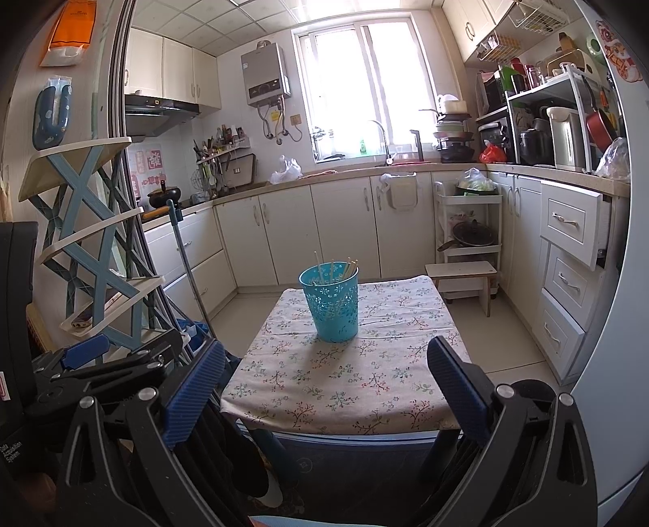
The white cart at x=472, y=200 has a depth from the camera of 107 cm.
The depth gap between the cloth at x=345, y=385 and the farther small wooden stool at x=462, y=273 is 68 cm.
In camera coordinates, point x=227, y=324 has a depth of 155 cm.
